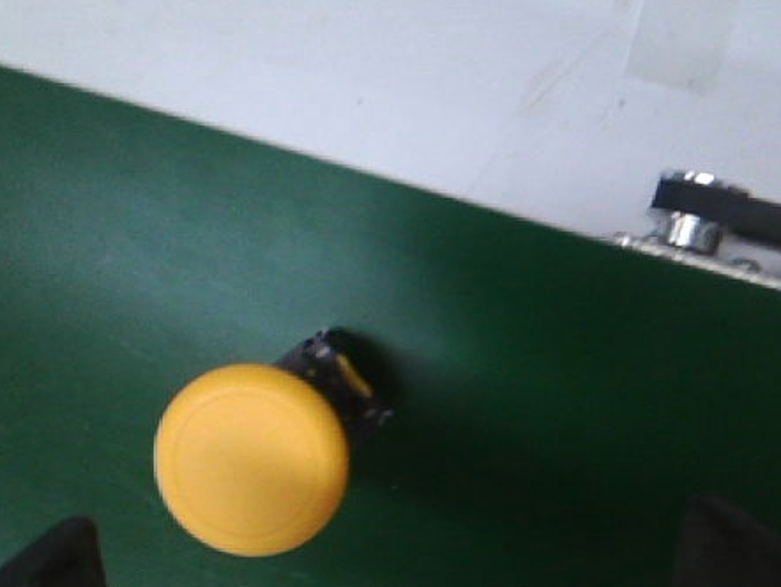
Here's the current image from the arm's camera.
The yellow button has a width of 3.7 cm.
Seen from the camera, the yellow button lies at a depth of 16.5 cm.
